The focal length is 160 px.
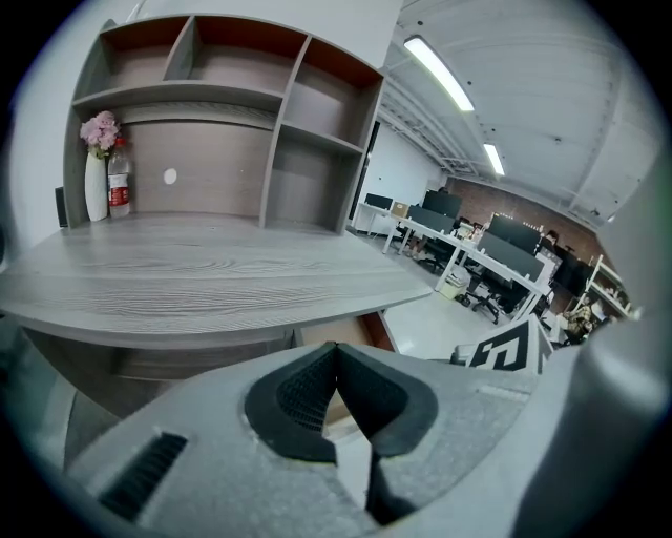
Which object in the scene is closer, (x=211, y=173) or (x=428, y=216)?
(x=211, y=173)

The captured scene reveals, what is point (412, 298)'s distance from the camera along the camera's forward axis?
0.898ft

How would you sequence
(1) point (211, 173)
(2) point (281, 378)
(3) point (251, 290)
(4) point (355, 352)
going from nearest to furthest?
(2) point (281, 378), (4) point (355, 352), (3) point (251, 290), (1) point (211, 173)

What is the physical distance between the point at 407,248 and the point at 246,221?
356.0 centimetres

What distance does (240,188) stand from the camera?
0.418 metres

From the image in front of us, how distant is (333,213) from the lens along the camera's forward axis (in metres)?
0.552

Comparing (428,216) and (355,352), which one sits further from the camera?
(428,216)

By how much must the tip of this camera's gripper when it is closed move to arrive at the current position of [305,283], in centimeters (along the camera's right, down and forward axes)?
(-5.5, -3.0, 11.9)

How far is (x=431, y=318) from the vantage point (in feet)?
4.724

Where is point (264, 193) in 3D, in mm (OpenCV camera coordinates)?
(-181, -182, 353)

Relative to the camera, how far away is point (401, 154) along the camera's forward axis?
128.83 inches

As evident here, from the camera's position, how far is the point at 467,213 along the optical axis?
3.742m

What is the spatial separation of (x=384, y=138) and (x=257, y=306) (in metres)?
4.246

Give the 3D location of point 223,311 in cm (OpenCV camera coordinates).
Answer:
(-12.0, 4.7, 14.3)

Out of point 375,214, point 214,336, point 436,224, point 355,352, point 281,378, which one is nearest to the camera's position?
point 281,378

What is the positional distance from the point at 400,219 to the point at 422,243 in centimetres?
103.8

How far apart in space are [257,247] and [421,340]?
1361 mm

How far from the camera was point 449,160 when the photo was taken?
3461 millimetres

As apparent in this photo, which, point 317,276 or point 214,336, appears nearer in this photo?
point 214,336

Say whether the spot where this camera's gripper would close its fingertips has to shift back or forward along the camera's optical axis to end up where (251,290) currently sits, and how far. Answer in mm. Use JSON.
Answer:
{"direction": "forward", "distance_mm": 74}

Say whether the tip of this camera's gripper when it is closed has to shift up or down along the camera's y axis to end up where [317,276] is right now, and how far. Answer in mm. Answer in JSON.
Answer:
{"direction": "up", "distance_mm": 37}

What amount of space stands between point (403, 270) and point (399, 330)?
3.381ft

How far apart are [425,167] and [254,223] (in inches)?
196.76

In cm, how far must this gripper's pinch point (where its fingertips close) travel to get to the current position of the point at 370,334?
26.1

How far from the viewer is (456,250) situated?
5.850 ft

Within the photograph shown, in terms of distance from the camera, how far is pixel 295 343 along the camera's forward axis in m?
0.227

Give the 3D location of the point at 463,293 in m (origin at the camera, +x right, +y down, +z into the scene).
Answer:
(1.971, 0.417, 2.073)
